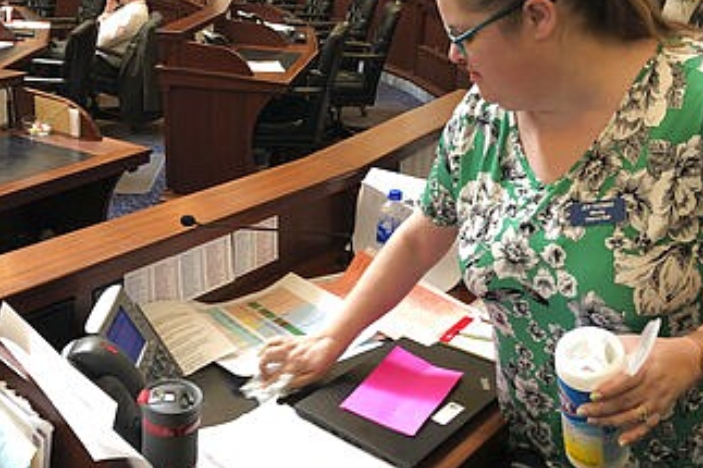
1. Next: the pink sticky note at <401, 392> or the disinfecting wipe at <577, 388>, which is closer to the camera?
The disinfecting wipe
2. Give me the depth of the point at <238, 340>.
200 centimetres
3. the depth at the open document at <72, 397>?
153 centimetres
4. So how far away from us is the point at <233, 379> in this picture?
190 centimetres
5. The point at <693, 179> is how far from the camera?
159 centimetres
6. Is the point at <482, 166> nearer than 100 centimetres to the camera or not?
No
